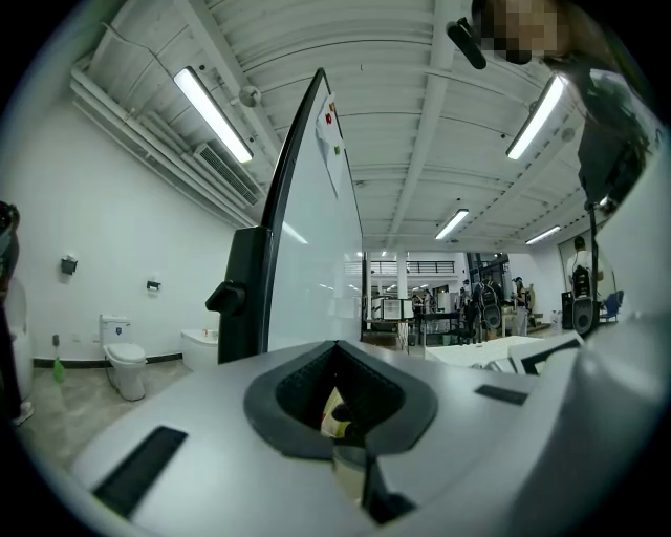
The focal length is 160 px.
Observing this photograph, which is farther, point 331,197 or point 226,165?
point 226,165

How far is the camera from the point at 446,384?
4.7 centimetres

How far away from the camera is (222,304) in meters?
0.092

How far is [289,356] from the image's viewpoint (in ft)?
0.272

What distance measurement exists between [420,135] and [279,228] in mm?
2145

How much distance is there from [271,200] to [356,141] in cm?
215.0

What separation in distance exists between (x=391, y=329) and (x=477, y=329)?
202.9 cm

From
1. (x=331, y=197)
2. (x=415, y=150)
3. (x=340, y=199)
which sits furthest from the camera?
(x=415, y=150)

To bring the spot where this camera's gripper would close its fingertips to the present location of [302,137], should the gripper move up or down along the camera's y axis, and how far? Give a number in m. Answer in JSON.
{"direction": "up", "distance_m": 0.244}

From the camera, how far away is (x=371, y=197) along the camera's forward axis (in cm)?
278.9

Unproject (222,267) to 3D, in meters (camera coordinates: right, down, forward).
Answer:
(-2.311, 0.029, 2.824)

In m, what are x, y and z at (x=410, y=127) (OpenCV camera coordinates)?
(0.849, -1.597, 1.364)

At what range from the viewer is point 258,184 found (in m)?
2.391

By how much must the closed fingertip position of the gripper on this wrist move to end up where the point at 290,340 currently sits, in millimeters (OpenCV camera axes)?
(-64, 37, 70)

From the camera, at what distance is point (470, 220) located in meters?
2.981

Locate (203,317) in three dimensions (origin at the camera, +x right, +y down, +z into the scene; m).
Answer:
(-2.412, 0.927, 2.319)

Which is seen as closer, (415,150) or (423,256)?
(415,150)

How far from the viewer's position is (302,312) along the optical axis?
0.218m

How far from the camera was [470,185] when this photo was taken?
2.019 metres

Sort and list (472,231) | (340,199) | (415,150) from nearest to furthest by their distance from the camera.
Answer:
(340,199) < (415,150) < (472,231)

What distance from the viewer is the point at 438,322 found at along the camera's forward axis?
364.8 cm

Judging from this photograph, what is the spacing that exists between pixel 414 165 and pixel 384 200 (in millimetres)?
1069

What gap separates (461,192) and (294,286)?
10.997 feet

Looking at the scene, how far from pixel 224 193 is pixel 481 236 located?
6.132m

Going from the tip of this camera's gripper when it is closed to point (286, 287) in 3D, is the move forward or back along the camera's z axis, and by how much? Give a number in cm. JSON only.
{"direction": "forward", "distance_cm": 6.4}

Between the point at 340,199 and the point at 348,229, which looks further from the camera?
the point at 348,229

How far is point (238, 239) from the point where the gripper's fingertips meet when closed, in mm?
115
